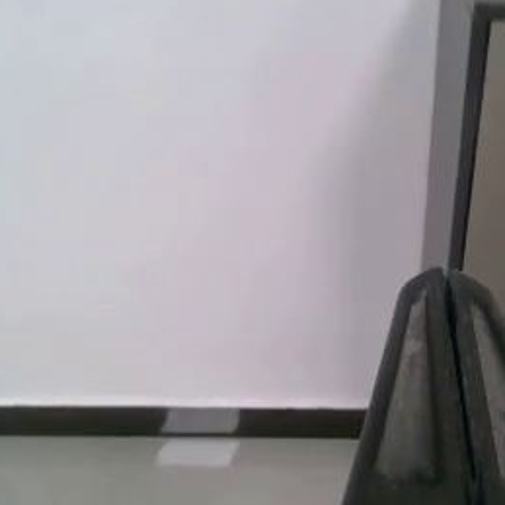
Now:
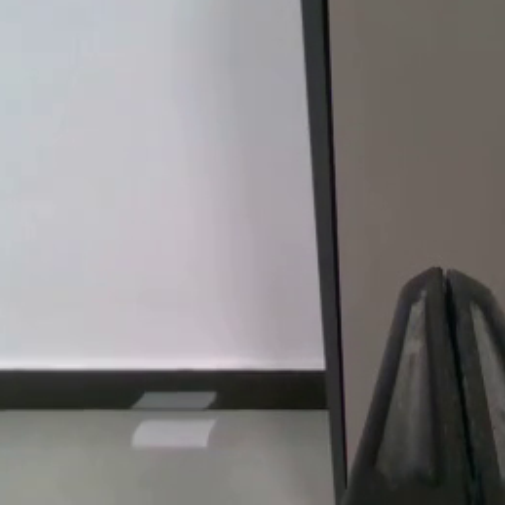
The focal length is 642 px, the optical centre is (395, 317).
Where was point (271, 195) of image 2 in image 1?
[376, 288]
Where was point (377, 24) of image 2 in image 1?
out of view
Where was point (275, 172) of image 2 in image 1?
[381, 272]
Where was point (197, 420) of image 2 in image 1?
[298, 444]
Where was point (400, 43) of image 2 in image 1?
out of view
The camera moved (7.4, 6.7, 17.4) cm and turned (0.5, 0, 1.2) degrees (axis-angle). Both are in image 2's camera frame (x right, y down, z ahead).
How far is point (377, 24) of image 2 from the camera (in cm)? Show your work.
Match in image 1: out of view, so can't triangulate
Depth by eye ≈ 20.9 cm
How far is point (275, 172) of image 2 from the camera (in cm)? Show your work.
Match in image 1: (381, 272)
Lens distortion: small
Corrected for the turn = (381, 272) rotated by (-0.5, 0, -1.2) degrees = (380, 278)
Disparity in y = 278 - 172 = 106 px
Pixels from centre = 278 - 317 = -39 px
Depth = (focal length × move down - pixels from centre × move ahead) / disparity = (642 × 6.7 - (-39) × 17.4) / 106 = (4301.4 - (-678.6)) / 106 = 4980 / 106 = 47.0 cm
